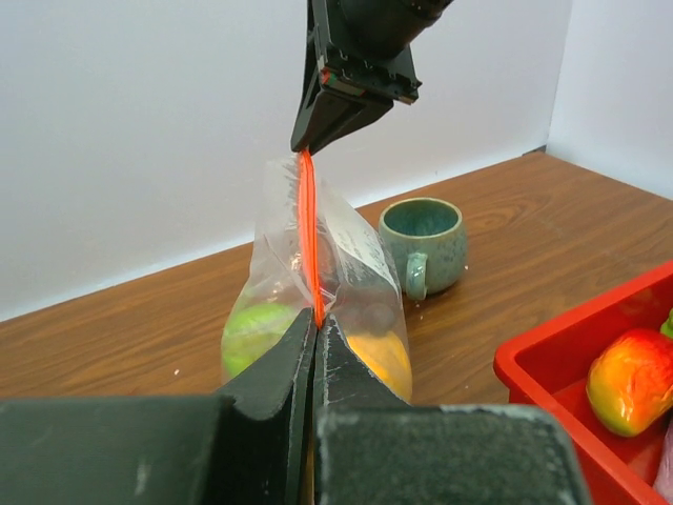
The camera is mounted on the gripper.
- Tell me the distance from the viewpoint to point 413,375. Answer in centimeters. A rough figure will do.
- 39 cm or so.
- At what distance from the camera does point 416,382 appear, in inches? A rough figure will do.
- Approximately 15 in.
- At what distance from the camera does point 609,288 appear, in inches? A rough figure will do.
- 18 in.
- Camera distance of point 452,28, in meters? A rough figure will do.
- I'd say 0.62 m.
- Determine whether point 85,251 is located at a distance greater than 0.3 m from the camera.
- yes
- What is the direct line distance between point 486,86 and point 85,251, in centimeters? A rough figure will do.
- It comes to 67 cm.
